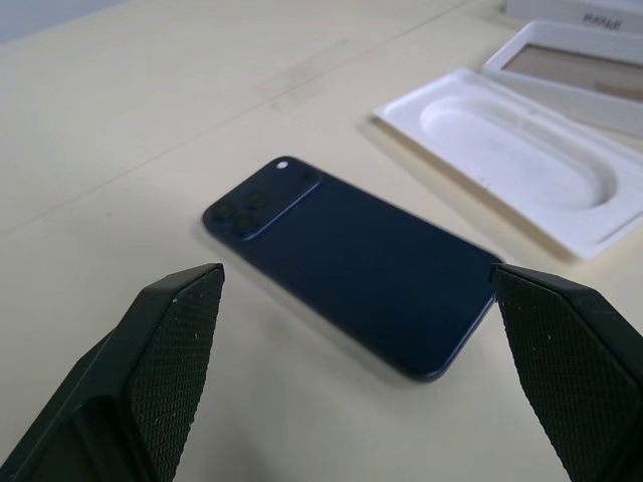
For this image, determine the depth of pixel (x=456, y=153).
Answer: 9.6 inches.
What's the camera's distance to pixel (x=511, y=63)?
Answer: 11.8 inches.
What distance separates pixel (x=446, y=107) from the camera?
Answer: 10.7 inches.
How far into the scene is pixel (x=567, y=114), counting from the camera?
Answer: 9.8 inches.
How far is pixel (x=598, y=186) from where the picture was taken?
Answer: 8.4 inches.
